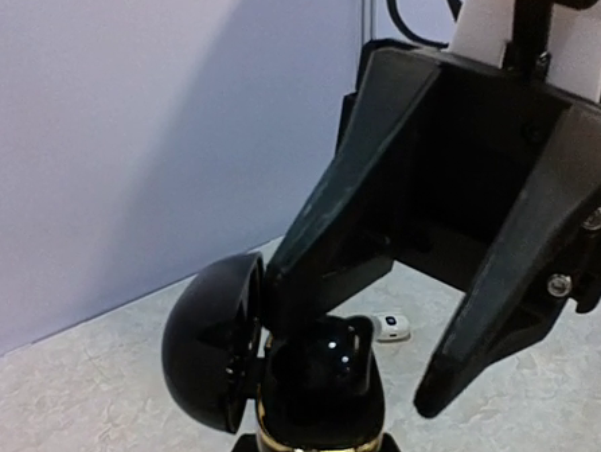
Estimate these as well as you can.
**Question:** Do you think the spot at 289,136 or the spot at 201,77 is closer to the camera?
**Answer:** The spot at 201,77.

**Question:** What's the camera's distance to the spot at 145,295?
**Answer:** 70.1 centimeters.

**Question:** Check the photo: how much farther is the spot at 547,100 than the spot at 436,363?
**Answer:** 3.8 centimeters.

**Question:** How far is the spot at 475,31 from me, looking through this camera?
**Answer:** 12.3 centimeters.

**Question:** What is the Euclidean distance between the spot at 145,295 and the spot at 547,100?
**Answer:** 69.0 centimeters.

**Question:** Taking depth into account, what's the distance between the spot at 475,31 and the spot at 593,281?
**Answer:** 8.5 centimeters.

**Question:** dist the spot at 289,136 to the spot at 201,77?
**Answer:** 23.8 centimeters.

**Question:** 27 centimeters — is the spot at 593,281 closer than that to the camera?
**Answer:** Yep.

